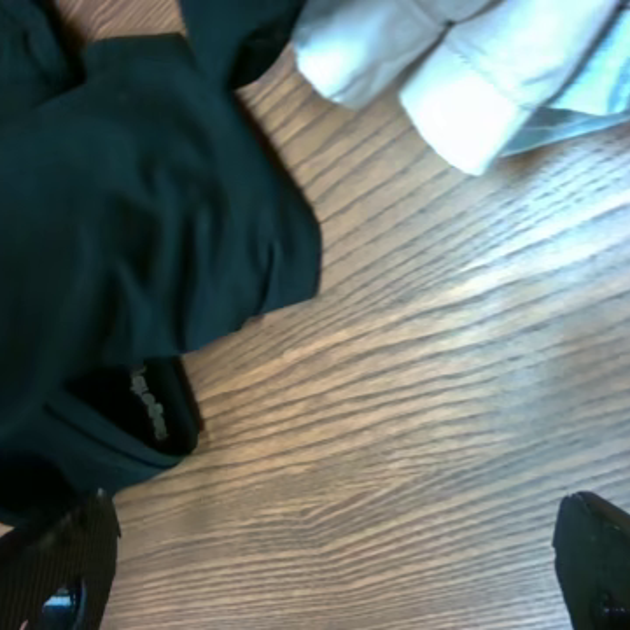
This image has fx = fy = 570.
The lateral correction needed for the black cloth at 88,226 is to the left.
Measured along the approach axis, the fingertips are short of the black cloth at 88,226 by 6.9 in.
